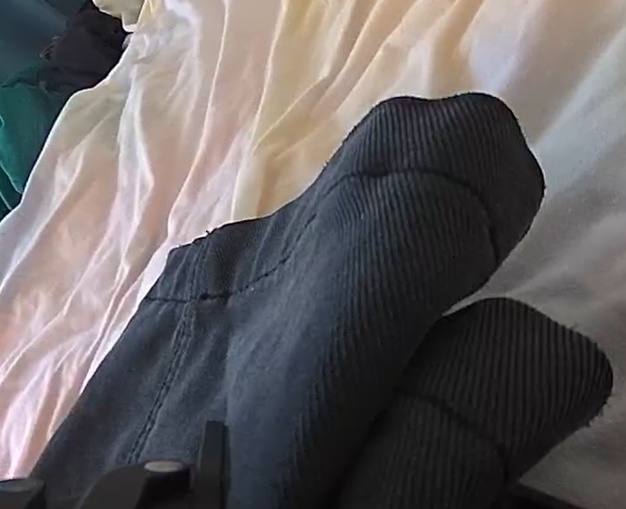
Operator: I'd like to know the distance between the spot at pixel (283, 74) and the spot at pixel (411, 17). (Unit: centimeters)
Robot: 9.1 cm.
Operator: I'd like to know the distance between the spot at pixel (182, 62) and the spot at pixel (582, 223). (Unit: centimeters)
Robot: 37.0 cm.
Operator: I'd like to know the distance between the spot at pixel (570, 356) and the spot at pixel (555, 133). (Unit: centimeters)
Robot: 12.7 cm.
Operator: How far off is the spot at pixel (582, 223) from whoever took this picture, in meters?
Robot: 0.166 m.
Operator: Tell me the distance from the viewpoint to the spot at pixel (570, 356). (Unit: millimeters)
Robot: 78 mm.
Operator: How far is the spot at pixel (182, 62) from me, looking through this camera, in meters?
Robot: 0.471 m.
